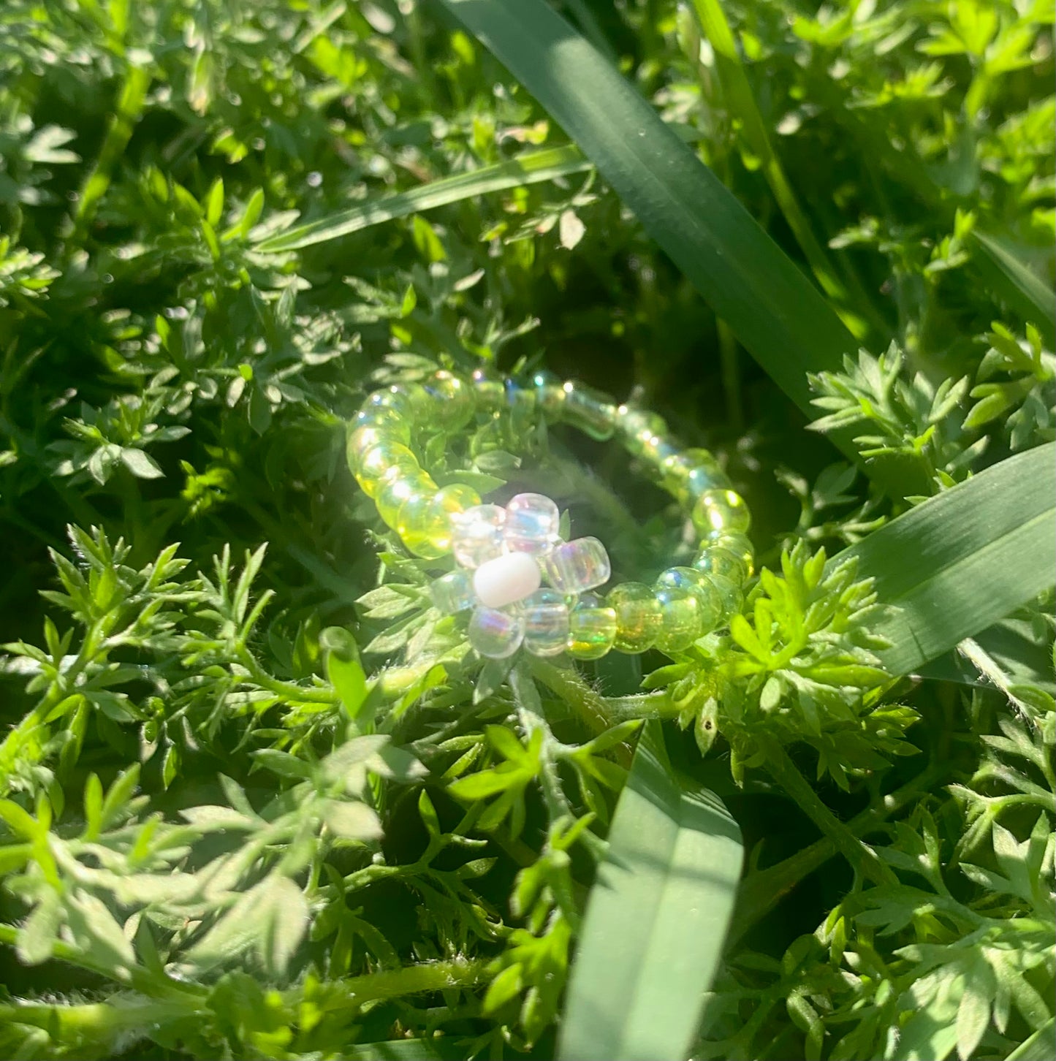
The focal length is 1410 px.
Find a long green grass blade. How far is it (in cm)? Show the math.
Location: (434, 197)
Opposite edges: (259, 245), (581, 156)
Size in the image = sqrt((581 - 259)**2 + (245 - 156)**2) = 334 px
True size ~ 1.8 cm
Distance from the camera = focal length * true size / size in the image = 1410 * 1.8 / 334 = 7.6 cm
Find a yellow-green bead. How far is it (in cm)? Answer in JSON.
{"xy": [635, 617], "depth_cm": 6.4}
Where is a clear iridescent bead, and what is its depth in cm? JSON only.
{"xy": [579, 565], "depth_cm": 6.4}
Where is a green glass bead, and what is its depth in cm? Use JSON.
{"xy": [432, 519], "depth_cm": 6.5}
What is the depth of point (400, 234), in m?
0.083
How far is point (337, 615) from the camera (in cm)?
7.1
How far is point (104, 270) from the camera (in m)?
0.074
